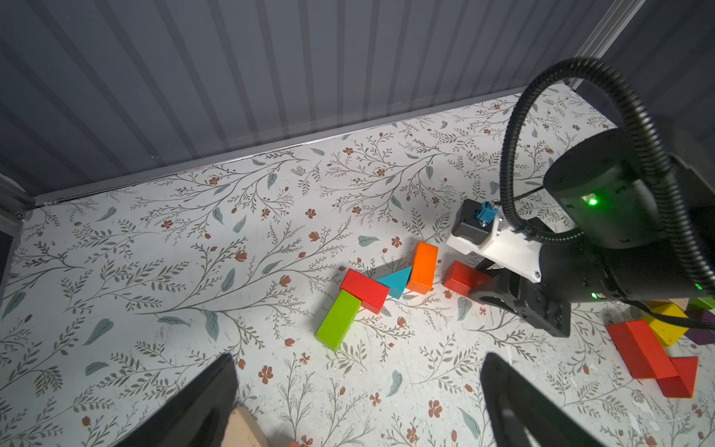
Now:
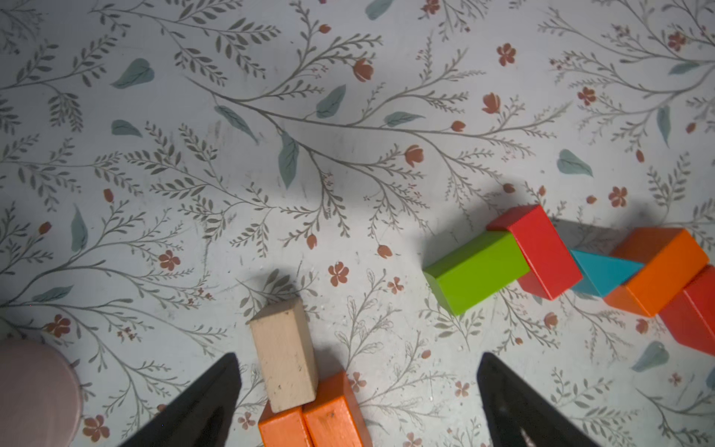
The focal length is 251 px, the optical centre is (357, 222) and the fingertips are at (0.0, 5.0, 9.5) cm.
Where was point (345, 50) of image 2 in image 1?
[228, 252]
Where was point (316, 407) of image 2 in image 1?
out of view
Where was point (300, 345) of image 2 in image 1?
[256, 440]
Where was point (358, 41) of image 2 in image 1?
[234, 245]
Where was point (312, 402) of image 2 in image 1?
out of view
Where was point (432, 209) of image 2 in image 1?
[307, 302]
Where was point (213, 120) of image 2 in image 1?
[158, 328]
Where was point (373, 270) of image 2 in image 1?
[287, 357]
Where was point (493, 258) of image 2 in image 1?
[339, 306]
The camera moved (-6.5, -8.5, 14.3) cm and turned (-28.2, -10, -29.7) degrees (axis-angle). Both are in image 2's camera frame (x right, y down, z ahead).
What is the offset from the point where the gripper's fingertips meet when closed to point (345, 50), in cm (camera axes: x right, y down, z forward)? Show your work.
Match in image 1: (228, 252)
Lens distortion: small
Without the rotation = (228, 252) rotated by (28.2, 10, 29.7) degrees = (301, 69)
Disparity in x = 301 - 345 = -44 px
Pixels from centre = 301 - 357 = -56 px
Depth = (focal length * move right - pixels from centre * move ahead) / disparity = (251 * (-6.5) - (-56) * 14.3) / (-44) = (-1631.5 - (-800.8)) / (-44) = -830.7 / (-44) = 18.9 cm
Right of the camera: about -0.9 cm
Down from the camera: about -12.2 cm
From the fingertips = (right, down, depth) - fingertips = (-0.9, -12.2, 18.9) - (0.0, 5.0, 9.5) = (-0.9, -17.2, 9.4) cm
Between the fingers? no
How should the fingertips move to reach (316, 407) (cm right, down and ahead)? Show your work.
Match in image 1: out of view, so can't triangulate
Estimated depth: about 16.4 cm
Right of the camera: about -2.7 cm
Down from the camera: about 11.3 cm
From the fingertips = (right, down, depth) - fingertips = (-2.7, 11.3, 16.4) - (0.0, 5.0, 9.5) = (-2.7, 6.3, 6.9) cm
Between the fingers? no
